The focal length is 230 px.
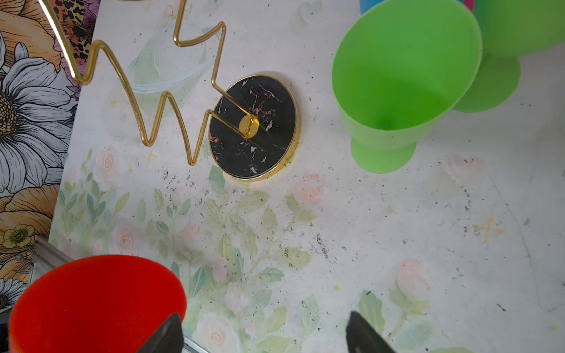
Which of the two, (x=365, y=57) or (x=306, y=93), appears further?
(x=306, y=93)

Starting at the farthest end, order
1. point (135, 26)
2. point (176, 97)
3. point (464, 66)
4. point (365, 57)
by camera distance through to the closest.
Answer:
1. point (135, 26)
2. point (176, 97)
3. point (365, 57)
4. point (464, 66)

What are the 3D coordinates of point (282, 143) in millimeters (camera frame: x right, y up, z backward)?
(-2, 43, -336)

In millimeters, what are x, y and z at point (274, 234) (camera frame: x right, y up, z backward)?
(-13, -84, -340)

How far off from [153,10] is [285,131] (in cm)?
43.8

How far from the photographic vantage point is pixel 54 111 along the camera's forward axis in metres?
0.57

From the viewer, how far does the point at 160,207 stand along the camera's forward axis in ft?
1.39

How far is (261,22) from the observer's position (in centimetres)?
40.4

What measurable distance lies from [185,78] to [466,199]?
478 millimetres

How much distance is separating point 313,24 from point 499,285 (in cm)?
38.6

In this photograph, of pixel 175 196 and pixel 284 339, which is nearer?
pixel 284 339

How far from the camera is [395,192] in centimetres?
29.6

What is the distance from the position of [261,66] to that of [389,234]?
307 mm

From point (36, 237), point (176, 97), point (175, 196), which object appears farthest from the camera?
point (36, 237)

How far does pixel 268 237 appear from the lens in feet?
1.12

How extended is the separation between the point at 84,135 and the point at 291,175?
55.4cm

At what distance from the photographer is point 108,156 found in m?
0.50

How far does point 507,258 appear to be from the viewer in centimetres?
25.3

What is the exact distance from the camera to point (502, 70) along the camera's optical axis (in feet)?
0.92

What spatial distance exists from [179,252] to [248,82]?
301 mm

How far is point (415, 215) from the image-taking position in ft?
0.94

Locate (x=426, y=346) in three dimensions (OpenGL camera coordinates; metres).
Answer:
(0.163, -0.181, -0.261)

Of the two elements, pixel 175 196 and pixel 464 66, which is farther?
pixel 175 196
